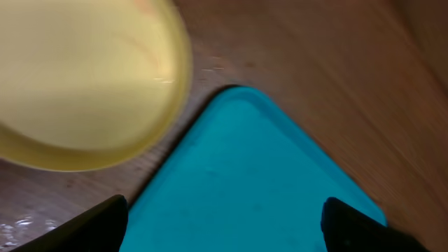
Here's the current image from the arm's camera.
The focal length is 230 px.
remaining end effector advance to the light blue plate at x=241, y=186 in inches? Answer in JSON. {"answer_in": 6.5}
Should the TCP slide left or right to align with the light blue plate? Answer in JSON. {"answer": "right"}
